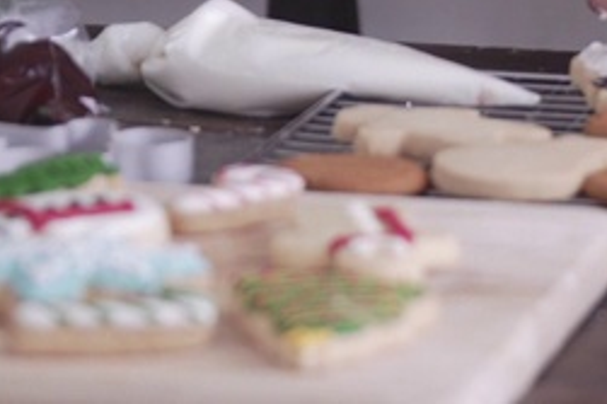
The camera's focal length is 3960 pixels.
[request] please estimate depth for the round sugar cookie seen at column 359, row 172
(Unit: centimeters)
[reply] 144.5 cm from the camera.
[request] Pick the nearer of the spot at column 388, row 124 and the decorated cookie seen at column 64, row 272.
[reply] the decorated cookie seen at column 64, row 272
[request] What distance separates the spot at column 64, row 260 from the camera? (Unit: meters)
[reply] Its depth is about 1.268 m.
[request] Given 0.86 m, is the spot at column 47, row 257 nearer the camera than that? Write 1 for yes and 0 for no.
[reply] 0
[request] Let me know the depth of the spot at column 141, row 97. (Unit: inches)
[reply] It's about 64.0 in away.
